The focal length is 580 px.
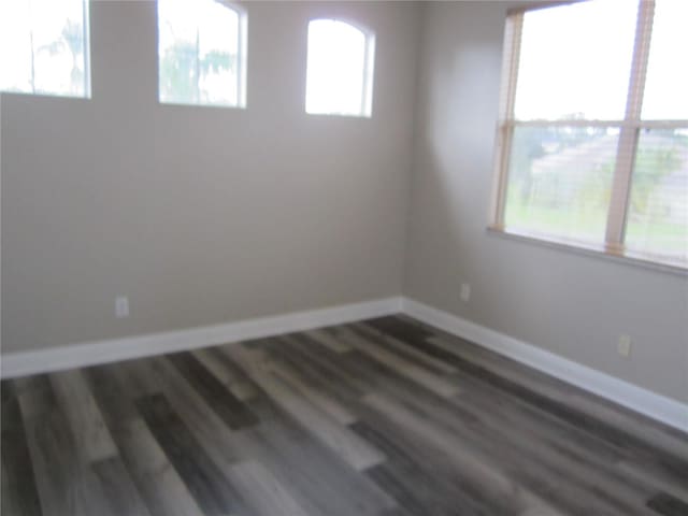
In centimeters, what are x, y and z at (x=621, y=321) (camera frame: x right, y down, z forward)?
(160, 37, 333)

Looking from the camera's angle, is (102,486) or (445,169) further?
(445,169)

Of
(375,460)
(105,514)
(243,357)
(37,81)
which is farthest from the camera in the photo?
(243,357)

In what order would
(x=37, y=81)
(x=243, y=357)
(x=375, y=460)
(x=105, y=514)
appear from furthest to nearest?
(x=243, y=357)
(x=37, y=81)
(x=375, y=460)
(x=105, y=514)

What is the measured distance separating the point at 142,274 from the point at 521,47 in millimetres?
2843

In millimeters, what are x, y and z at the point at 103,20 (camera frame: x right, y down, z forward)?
(-1338, -1320, 3230)

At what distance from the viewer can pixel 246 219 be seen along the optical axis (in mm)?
3977

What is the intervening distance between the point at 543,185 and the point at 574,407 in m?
1.40

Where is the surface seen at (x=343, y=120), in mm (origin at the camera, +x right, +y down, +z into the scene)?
(-4, -1008, 4266)

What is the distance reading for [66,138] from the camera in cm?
325

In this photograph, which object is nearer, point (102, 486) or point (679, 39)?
point (102, 486)

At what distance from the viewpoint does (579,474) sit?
2629mm

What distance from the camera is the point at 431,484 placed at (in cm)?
250

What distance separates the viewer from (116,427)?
2.85 meters

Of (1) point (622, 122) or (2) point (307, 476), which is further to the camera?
(1) point (622, 122)

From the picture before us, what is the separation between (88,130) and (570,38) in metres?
2.88

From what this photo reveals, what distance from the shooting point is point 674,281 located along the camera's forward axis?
3.06 metres

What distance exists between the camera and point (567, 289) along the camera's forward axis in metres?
3.60

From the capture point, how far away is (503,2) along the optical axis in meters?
3.82

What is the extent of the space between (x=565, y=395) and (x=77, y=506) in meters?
2.63

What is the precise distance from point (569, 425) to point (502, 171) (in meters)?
1.76

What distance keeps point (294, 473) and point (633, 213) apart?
231cm

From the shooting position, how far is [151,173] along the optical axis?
3.55 meters
